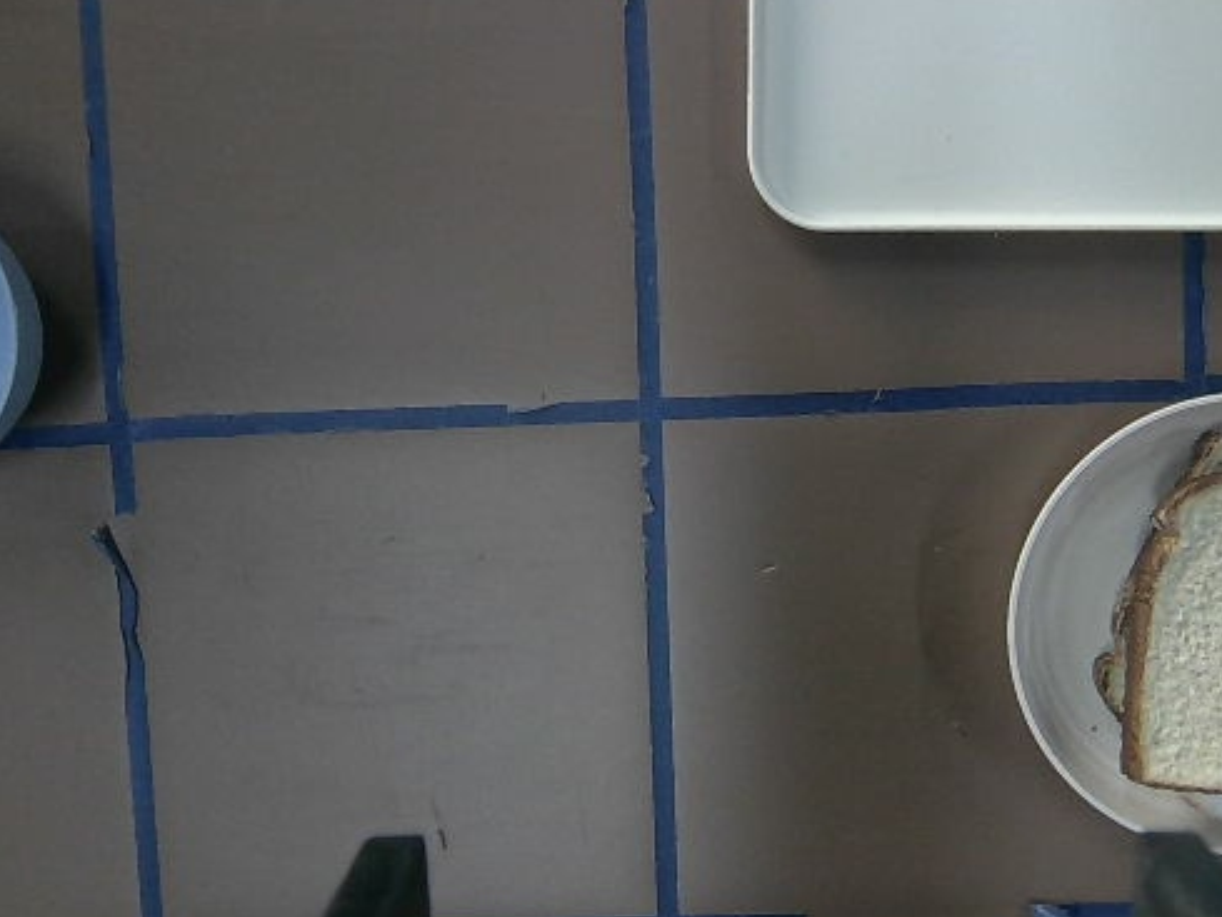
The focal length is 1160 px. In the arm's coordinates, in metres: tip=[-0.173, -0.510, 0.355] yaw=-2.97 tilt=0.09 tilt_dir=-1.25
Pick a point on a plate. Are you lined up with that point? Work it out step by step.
Plate: at (1088, 533)
Spot straight below the gripper: (727, 556)
Error right in the image: about 0.159 m
Error up in the image: about 0.008 m
Image right, in the arm's axes = (cos(yaw), sin(yaw)) = (cos(-2.97), sin(-2.97)) = (-0.985, -0.171)
Image up, in the arm's axes = (-sin(yaw), cos(yaw)) = (0.171, -0.985)
Move = error right * image right + error up * image up = 0.159 * (-0.985, -0.171) + 0.008 * (0.171, -0.985) = (-0.155, -0.035) m
New position = tip + move = (-0.173, -0.510) + (-0.155, -0.035) = (-0.328, -0.545) m
Distance to move = sqrt((-0.155)^2 + (-0.035)^2) = 0.159 m
Lined up (within 0.02 m)? 0.159 >= 0.02, so no
